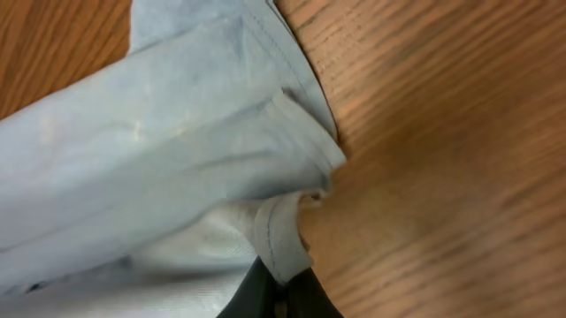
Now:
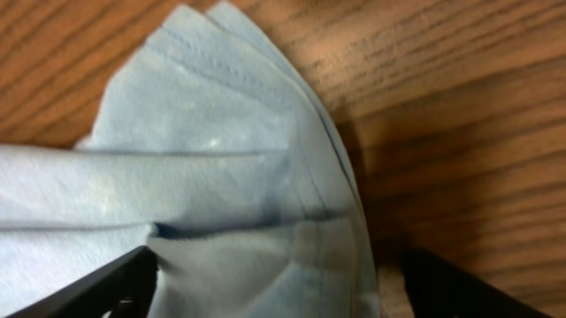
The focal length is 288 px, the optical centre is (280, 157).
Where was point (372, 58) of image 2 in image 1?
out of view
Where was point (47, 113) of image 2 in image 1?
[100, 55]
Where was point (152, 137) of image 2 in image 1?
[164, 38]
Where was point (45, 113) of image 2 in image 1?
[99, 55]
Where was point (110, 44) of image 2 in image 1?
out of view
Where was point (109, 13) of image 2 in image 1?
out of view
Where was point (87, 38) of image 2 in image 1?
out of view
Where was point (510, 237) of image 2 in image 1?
[381, 17]
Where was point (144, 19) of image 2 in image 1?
out of view
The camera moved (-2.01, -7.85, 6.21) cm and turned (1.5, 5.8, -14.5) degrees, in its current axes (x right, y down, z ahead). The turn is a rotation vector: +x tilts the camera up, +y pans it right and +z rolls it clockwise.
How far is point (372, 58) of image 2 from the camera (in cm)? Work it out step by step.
In image 1: out of view, so can't triangulate
Depth: about 9.1 cm
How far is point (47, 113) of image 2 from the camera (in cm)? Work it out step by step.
In image 1: (100, 55)
Lens distortion: small
With the camera's turn undone = (100, 55) rotated by (-1.5, -5.8, 14.5) degrees = (92, 9)
Parallax in y = 9 - 113 = -104 px
Pixels from centre = 9 - 157 = -148 px
Depth = (focal length * move down - pixels from centre * move ahead) / parallax = (288 * (-7.85) - (-148) * 6.21) / (-104) = (-2260.8 - (-919.08)) / (-104) = -1341.72 / (-104) = 12.9 cm
